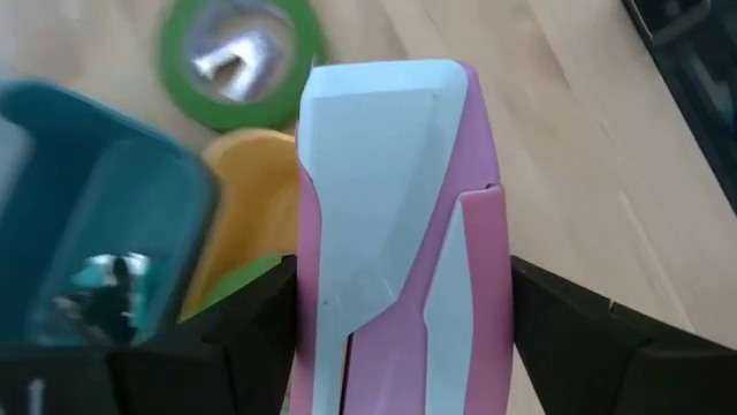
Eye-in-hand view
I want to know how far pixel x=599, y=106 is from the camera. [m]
I'd say 0.261m.
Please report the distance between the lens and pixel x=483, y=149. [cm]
It's 8.3cm away.
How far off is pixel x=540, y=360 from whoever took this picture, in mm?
Close to 84mm.
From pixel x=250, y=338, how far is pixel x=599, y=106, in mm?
283mm or so.
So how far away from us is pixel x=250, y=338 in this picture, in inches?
Somewhere near 2.6in.
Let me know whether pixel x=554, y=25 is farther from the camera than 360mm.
No
